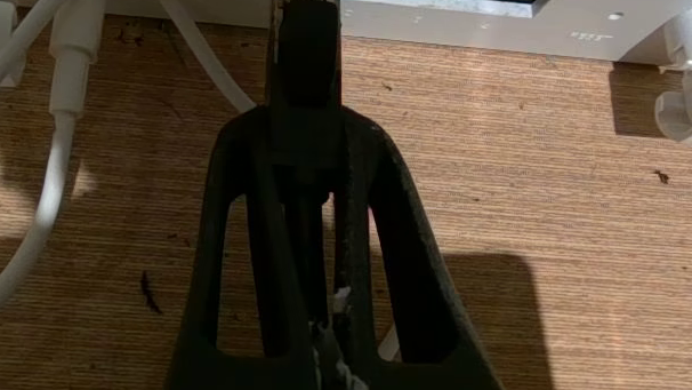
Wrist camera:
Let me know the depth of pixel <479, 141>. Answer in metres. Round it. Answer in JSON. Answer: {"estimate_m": 0.15}
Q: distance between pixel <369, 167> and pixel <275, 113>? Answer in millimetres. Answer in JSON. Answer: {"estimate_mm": 15}
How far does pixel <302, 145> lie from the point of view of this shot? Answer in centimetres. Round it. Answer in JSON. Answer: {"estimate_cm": 10}
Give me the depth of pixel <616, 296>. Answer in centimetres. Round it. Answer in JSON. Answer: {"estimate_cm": 15}
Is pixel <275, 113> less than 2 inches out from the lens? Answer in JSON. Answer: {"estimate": false}
